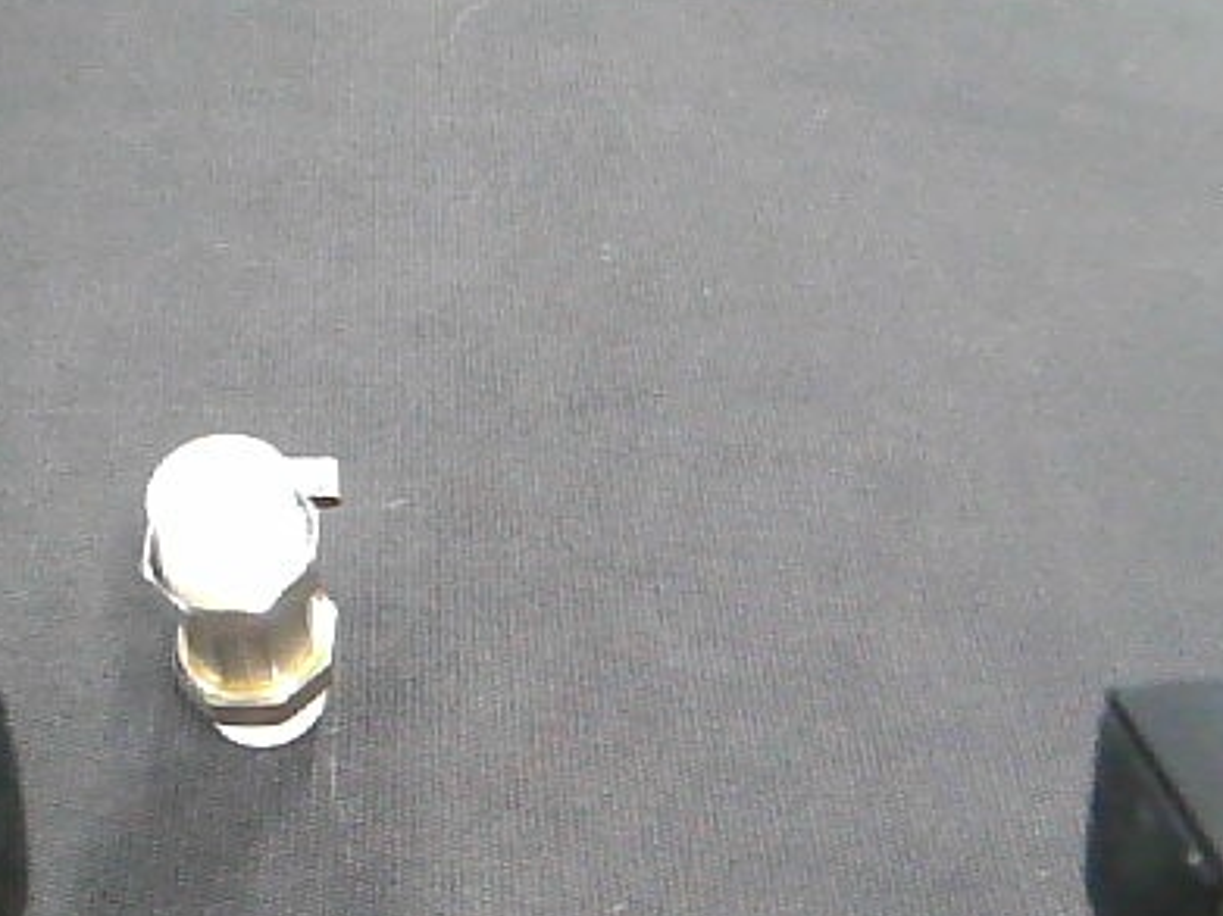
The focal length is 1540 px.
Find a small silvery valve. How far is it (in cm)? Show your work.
Position in the image: (236, 526)
Opposite edges: (157, 588), (322, 592)
Span in pixels = sqrt((322 - 157)**2 + (592 - 588)**2) = 165 px
Real span ~ 4.1 cm
Distance = focal length * real span / span in pixels = 1540 * 4.1 / 165 = 38.3 cm
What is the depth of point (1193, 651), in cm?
45.4
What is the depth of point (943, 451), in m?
0.498
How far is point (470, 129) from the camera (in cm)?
59.1
